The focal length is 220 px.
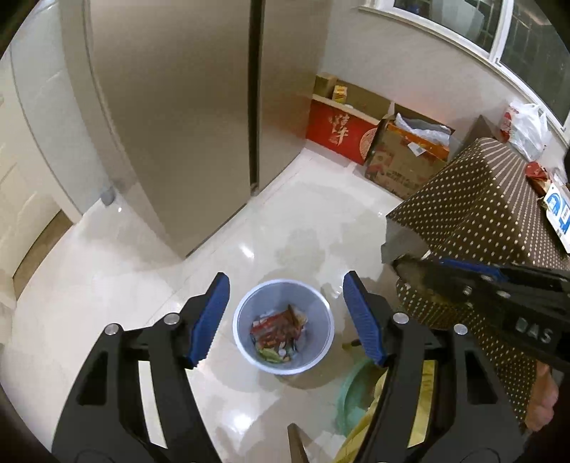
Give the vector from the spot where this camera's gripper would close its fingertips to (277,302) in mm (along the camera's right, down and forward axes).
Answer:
(-28, 226, 527)

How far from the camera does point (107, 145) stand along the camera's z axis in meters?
0.45

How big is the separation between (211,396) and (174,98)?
87.8 cm

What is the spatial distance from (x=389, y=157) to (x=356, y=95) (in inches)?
18.95

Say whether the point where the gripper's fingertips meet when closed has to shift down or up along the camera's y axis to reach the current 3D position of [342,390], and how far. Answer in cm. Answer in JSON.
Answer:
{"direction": "down", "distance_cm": 45.3}

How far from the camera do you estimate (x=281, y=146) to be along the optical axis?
1.00m

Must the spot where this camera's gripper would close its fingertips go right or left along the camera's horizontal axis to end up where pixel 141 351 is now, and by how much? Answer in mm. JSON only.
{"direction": "left", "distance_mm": 56}

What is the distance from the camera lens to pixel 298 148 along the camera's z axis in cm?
119.6

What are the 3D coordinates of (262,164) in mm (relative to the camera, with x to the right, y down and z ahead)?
(-104, -239, 926)

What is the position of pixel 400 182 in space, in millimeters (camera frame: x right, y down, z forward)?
(625, -203, 1086)

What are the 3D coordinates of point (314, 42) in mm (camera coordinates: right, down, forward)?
(118, -749, 704)

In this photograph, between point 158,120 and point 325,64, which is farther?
point 325,64

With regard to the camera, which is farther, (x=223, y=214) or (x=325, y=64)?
(x=325, y=64)

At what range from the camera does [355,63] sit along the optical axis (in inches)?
40.91

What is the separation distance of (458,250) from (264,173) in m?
0.87

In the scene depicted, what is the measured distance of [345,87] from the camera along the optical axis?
1.13 m

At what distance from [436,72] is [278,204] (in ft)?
3.79

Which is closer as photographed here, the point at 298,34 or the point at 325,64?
the point at 298,34

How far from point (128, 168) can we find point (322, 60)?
51.07 inches

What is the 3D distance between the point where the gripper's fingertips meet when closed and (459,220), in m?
0.30

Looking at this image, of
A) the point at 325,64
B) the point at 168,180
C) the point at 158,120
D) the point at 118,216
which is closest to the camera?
the point at 158,120

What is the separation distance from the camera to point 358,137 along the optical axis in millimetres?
1156

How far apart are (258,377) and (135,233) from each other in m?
0.81

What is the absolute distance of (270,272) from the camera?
2.720 feet

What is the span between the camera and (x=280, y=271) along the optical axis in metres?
0.84

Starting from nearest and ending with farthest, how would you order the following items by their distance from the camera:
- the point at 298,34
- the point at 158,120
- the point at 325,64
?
1. the point at 158,120
2. the point at 298,34
3. the point at 325,64

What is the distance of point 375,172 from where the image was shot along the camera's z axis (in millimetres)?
1145
